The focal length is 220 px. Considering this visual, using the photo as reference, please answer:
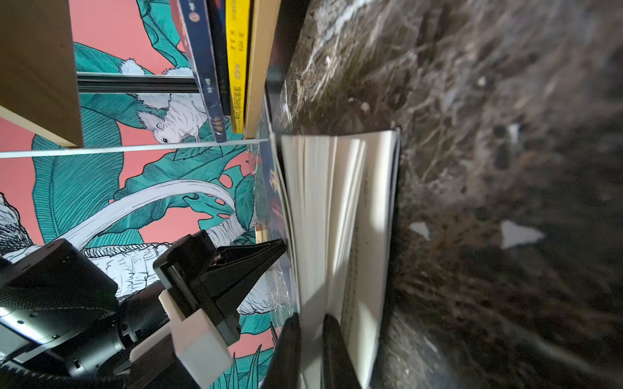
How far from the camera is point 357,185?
0.299 ft

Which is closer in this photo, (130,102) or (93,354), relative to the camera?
(93,354)

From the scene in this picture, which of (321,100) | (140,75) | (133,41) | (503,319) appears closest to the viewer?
(503,319)

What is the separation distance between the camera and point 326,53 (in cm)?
12.4

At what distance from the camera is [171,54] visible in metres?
0.58

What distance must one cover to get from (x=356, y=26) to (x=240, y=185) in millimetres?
655

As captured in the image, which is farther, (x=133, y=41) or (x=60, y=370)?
(x=133, y=41)

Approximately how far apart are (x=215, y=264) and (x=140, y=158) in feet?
1.98

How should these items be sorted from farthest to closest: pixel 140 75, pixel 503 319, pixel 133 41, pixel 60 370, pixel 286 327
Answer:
pixel 140 75, pixel 133 41, pixel 60 370, pixel 286 327, pixel 503 319

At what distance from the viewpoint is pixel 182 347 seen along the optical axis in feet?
0.41

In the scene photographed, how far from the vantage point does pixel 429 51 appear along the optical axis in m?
0.07

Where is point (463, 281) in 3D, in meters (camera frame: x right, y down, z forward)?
(0.046, 0.023, 0.065)

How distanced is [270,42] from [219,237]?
61.9 cm

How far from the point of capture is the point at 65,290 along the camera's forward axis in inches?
6.70

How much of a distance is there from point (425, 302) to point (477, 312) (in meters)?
0.02

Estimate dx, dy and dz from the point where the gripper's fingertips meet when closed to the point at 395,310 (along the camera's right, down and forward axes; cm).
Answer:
(3.8, -0.5, 0.1)

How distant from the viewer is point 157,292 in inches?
8.08

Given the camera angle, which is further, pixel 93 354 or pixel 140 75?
pixel 140 75

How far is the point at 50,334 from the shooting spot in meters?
0.17

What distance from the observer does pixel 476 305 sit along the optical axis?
6.2cm

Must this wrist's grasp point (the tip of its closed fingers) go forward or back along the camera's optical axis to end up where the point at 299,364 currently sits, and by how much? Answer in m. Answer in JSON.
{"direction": "back", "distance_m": 0.019}

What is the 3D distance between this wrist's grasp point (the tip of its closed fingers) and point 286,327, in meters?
0.02

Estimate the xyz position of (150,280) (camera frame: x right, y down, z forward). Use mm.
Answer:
(-434, 207, 597)

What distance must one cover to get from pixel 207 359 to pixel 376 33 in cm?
17.8

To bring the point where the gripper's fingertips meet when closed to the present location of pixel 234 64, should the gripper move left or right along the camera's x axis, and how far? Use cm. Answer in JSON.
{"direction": "left", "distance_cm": 5.2}

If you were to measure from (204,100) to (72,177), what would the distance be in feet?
2.19

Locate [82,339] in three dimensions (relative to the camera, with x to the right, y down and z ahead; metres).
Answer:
(-0.200, 0.115, 0.192)
